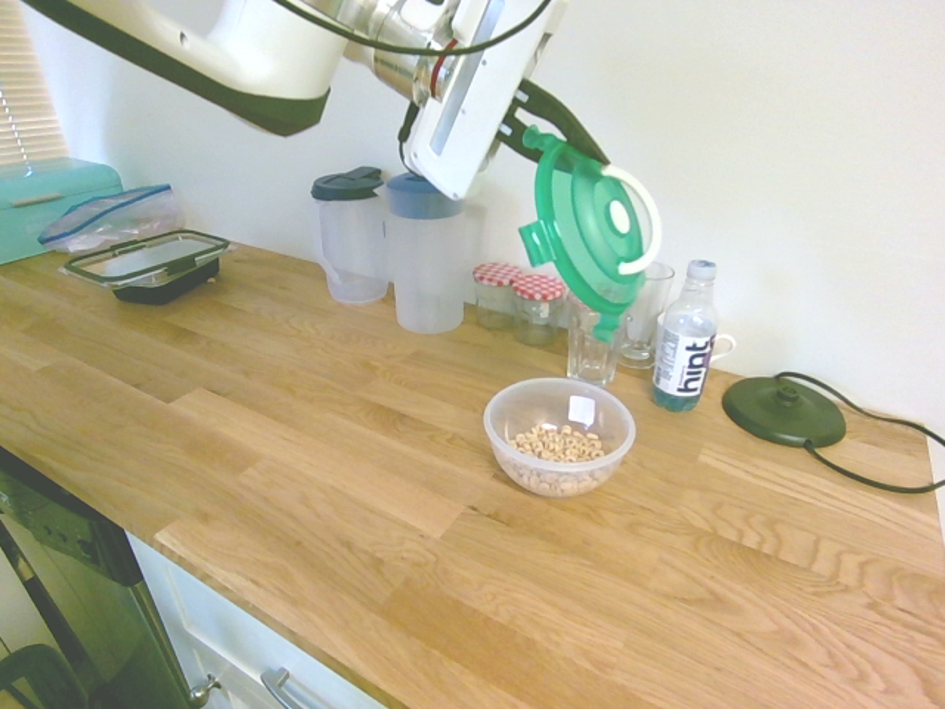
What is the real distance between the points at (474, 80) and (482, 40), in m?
0.031
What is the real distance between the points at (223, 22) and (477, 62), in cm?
20.4
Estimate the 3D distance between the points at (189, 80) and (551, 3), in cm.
28.3
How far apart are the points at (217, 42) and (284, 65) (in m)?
0.052
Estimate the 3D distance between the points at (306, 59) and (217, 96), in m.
0.076
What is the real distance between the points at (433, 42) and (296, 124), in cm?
13.8
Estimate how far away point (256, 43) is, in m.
0.447
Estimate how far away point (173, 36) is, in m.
0.383
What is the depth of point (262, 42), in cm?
44.6
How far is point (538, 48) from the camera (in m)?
0.501
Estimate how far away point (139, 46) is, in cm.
36.7
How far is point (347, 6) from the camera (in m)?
0.460
